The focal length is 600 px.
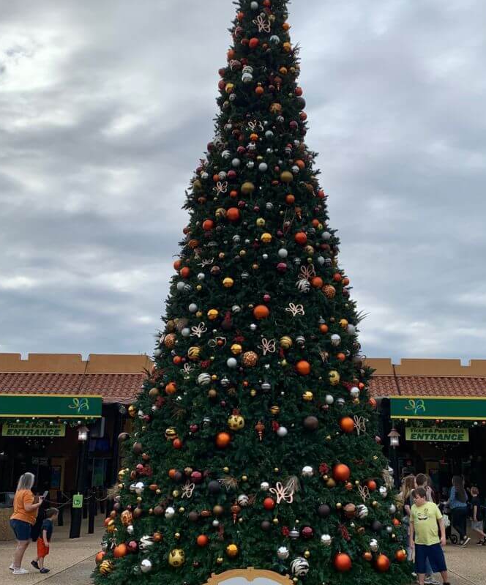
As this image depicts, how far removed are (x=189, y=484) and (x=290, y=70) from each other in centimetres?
568

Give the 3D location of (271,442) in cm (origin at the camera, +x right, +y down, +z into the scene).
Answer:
(32, 171, 678)

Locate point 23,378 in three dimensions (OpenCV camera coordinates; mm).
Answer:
(-7338, 2872, 19983)

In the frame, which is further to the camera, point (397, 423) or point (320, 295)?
point (397, 423)

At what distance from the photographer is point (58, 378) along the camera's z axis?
20238mm

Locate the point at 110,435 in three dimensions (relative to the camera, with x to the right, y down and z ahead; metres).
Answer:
(-4.39, 4.72, 19.66)

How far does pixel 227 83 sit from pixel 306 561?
618cm

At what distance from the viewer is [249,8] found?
28.1 feet

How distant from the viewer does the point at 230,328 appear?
23.8 ft

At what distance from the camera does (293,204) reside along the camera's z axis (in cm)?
784

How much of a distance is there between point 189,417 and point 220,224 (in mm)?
2507

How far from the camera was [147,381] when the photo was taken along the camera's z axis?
7781 mm

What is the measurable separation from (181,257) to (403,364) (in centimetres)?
1423

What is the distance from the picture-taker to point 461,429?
1506 cm

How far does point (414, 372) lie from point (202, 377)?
14854 mm

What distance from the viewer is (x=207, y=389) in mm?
7008

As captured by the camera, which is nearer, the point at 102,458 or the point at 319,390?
the point at 319,390

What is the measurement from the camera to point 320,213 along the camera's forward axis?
8108 millimetres

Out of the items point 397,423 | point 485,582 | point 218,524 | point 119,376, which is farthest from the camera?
point 119,376

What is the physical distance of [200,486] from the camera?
6658 mm

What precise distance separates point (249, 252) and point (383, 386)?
12805mm

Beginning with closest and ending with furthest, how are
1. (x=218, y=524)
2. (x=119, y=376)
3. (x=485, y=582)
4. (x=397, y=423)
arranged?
(x=218, y=524) < (x=485, y=582) < (x=397, y=423) < (x=119, y=376)

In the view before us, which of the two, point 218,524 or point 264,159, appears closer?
point 218,524
